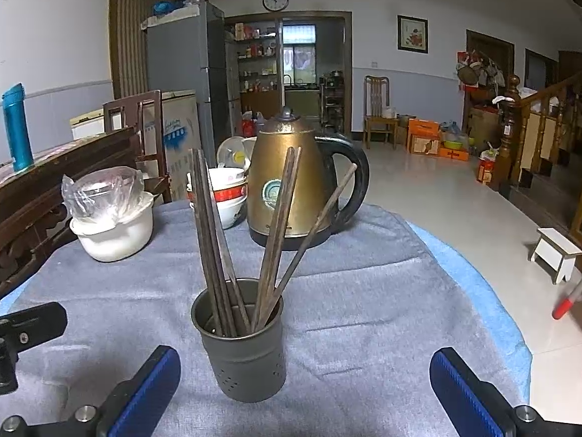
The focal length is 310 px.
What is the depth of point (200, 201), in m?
0.266
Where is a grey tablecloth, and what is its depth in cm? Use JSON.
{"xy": [373, 321], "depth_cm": 37.5}
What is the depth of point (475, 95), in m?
3.802
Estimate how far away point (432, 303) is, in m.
0.394
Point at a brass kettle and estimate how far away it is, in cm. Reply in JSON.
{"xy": [313, 171], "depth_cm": 47.4}
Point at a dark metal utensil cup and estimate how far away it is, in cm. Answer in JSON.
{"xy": [243, 346], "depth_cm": 23.2}
